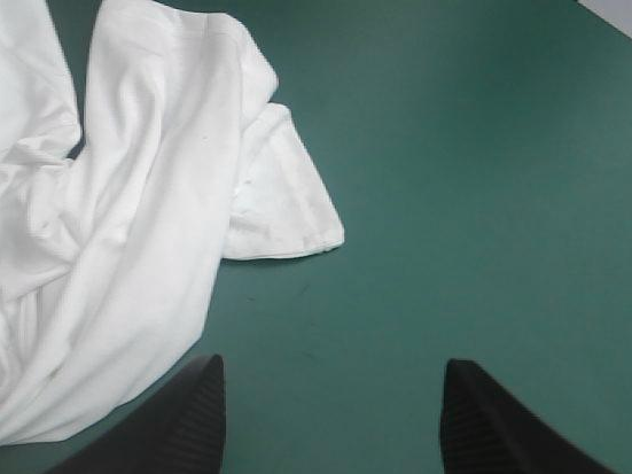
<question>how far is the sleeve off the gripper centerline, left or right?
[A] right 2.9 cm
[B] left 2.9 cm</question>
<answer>[B]</answer>
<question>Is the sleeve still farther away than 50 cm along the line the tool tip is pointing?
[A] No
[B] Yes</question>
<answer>[A]</answer>
